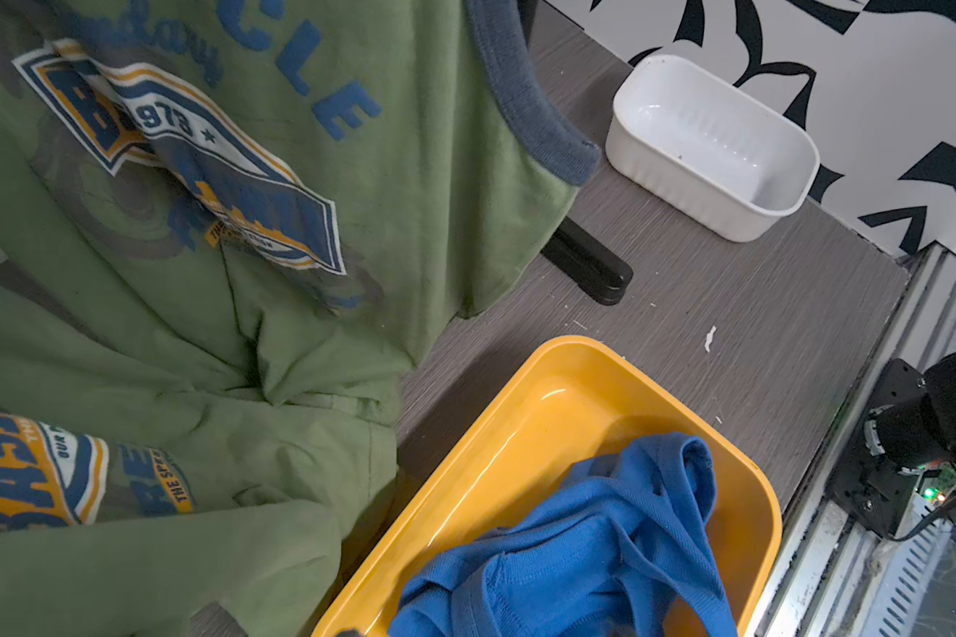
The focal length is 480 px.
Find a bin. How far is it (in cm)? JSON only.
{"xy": [669, 170], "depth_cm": 57.4}
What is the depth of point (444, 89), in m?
0.185
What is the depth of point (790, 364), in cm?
55.0
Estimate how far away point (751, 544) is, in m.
0.407
